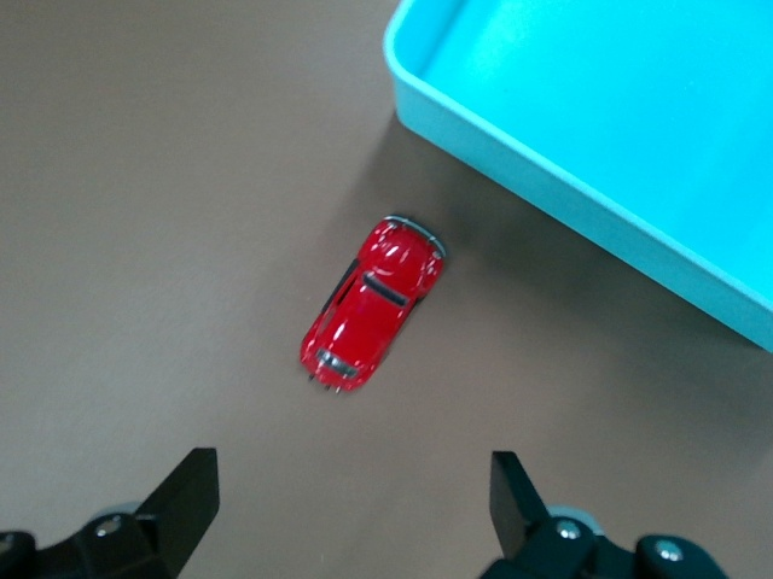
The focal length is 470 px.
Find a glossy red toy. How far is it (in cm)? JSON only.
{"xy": [395, 268], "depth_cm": 27.1}
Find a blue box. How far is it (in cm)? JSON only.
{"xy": [619, 113], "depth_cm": 29.1}
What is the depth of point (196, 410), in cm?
29.7
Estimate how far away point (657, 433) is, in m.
0.32
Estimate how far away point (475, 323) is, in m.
0.30
